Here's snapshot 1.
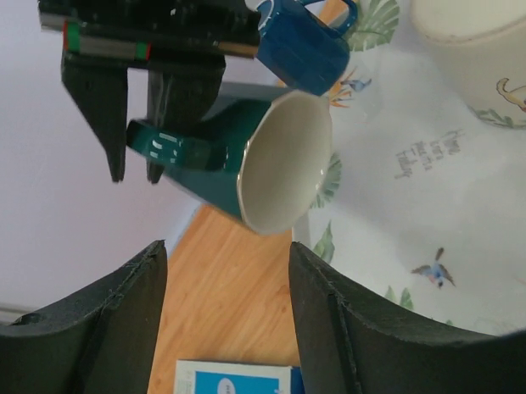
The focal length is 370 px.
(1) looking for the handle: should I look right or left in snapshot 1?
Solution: left
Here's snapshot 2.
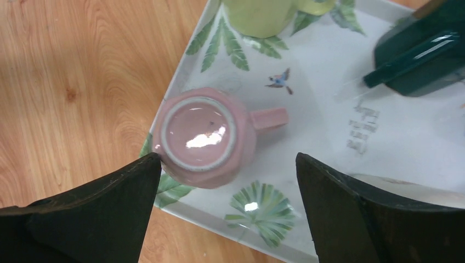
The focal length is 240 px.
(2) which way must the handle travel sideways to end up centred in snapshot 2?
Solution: left
